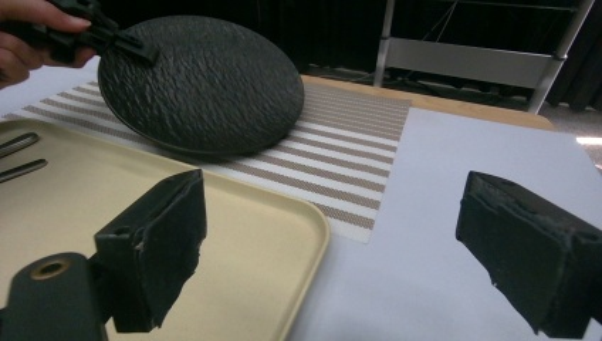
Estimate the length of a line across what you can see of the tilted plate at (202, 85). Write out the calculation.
True size ≈ 21.5 cm
Opposite edges: (100, 85), (303, 85)
Size in the image = 303 − 100 = 203 px
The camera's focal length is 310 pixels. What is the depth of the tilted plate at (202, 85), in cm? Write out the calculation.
Depth = focal length × true size / size in the image = 310 × 21.5 / 203 = 32.8 cm
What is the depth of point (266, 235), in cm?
22.2
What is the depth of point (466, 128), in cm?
35.6
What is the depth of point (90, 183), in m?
0.26
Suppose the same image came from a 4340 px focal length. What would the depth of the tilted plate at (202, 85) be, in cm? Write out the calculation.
Depth = focal length × true size / size in the image = 4340 × 21.5 / 203 = 459.7 cm
